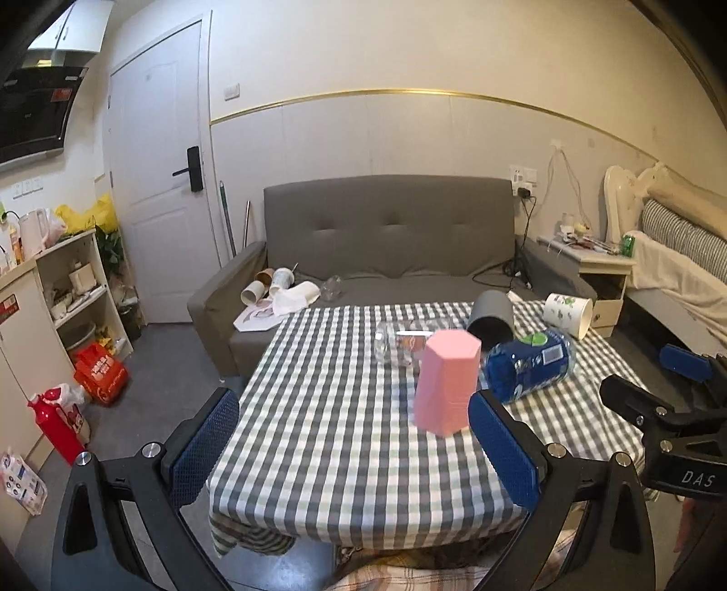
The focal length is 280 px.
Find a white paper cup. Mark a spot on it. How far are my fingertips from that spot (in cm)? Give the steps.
Where the fingertips would meet: pixel (352, 384), depth ≈ 13.1 cm
White paper cup: pixel (256, 290), depth ≈ 106.2 cm
Ahead = object depth - fingertip depth = 106.2 - 13.1 = 93.1 cm
Right of the fingertips ≈ -38.5 cm
Down from the fingertips ≈ -12.0 cm
Distance = sqrt(ahead^2 + right^2 + down^2) = sqrt(93.1^2 + (-38.5)^2 + (-12.0)^2) = 101.5 cm
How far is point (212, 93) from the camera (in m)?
0.982
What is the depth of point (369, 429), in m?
0.273
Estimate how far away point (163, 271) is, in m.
1.458
